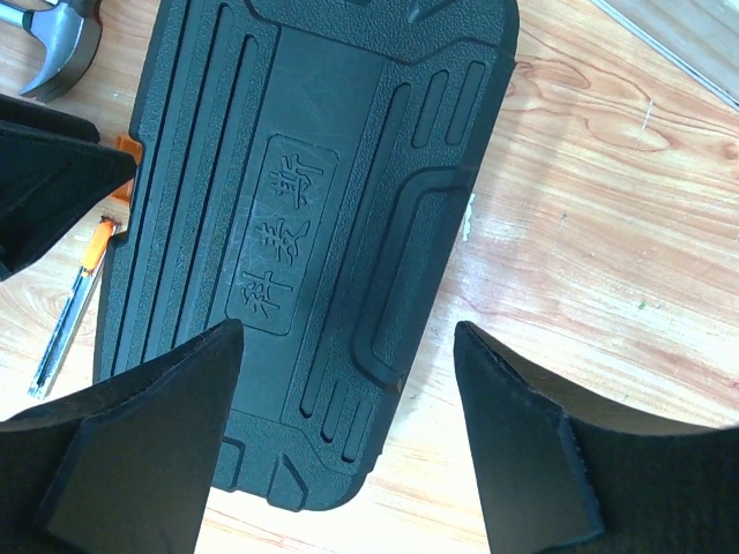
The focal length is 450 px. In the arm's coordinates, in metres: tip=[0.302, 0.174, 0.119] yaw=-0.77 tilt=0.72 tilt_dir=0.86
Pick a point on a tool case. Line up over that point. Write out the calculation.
Tool case: pixel (312, 132)
Spot straight below the gripper: (354, 308)
Offset right in the image ~ -0.017 m
Offset up in the image ~ 0.070 m
Image right, in the arm's axes = (cos(yaw), sin(yaw)) = (cos(-0.77), sin(-0.77)) = (0.718, -0.696)
Image up, in the arm's axes = (-sin(yaw), cos(yaw)) = (0.696, 0.718)
Move = offset right * image right + offset up * image up = -0.017 * (0.718, -0.696) + 0.070 * (0.696, 0.718) = (0.037, 0.062) m
New position = tip + move = (0.302, 0.174) + (0.037, 0.062) = (0.339, 0.236) m
Distance to move = sqrt(0.037**2 + 0.062**2) = 0.072 m
Lined up before the move (within 0.02 m)? 0.072 >= 0.02, so no
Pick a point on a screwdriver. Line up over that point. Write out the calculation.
Screwdriver: pixel (77, 300)
Spot straight below the gripper: (354, 308)
Offset right in the image ~ -0.168 m
Offset up in the image ~ -0.012 m
Image right, in the arm's axes = (cos(yaw), sin(yaw)) = (cos(-0.77), sin(-0.77)) = (0.718, -0.696)
Image up, in the arm's axes = (-sin(yaw), cos(yaw)) = (0.696, 0.718)
Move = offset right * image right + offset up * image up = -0.168 * (0.718, -0.696) + (-0.012) * (0.696, 0.718) = (-0.129, 0.108) m
New position = tip + move = (0.302, 0.174) + (-0.129, 0.108) = (0.173, 0.282) m
Distance to move = sqrt((-0.129)**2 + 0.108**2) = 0.168 m
Lined up before the move (within 0.02 m)? 0.168 >= 0.02, so no
